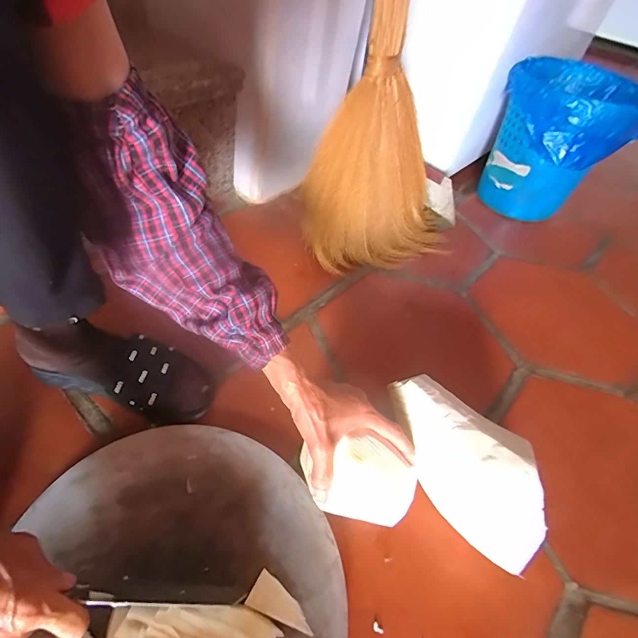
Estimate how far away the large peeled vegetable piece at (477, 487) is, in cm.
41.1
